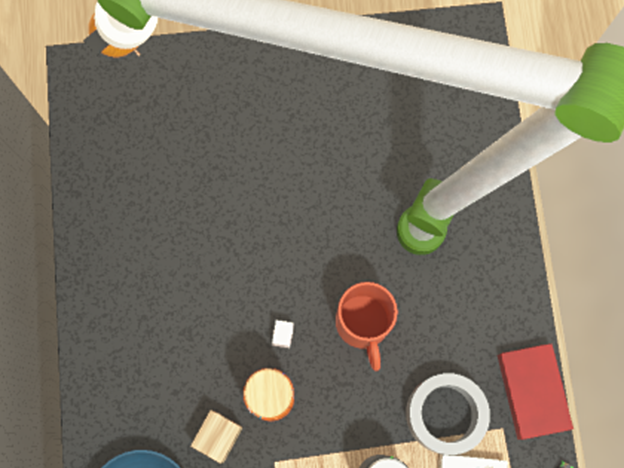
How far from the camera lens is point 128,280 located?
1.344 metres

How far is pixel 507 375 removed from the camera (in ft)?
4.249

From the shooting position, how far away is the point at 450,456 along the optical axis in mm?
1270

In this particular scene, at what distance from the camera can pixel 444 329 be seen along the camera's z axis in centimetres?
133.6

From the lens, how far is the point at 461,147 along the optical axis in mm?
1393

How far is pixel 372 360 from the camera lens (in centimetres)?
129.0

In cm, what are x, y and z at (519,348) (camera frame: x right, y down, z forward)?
(29.2, 16.1, 133.1)

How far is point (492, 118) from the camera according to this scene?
1.404 meters

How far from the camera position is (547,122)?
78.6 centimetres

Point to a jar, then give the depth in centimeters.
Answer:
(269,394), 118.2 centimeters

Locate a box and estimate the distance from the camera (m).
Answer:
(535, 391), 1.291 m

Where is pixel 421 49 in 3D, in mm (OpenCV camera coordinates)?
(89, -151, 765)

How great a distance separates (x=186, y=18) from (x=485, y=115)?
0.656 meters
